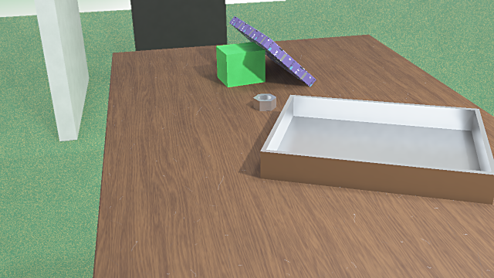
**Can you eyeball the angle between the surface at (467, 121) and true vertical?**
0 deg.

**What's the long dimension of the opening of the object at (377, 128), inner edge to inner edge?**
25.4 cm.

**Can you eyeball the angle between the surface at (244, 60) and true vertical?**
0 deg.

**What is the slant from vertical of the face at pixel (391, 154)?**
90 deg.

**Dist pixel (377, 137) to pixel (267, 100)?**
19.0 cm.

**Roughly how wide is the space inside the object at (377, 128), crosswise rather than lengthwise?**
18.2 cm.

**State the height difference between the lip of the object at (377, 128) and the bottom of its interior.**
3.1 cm.

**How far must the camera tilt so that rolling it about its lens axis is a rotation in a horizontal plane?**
65 deg.

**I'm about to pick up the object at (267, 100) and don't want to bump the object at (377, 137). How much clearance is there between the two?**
3.9 cm.

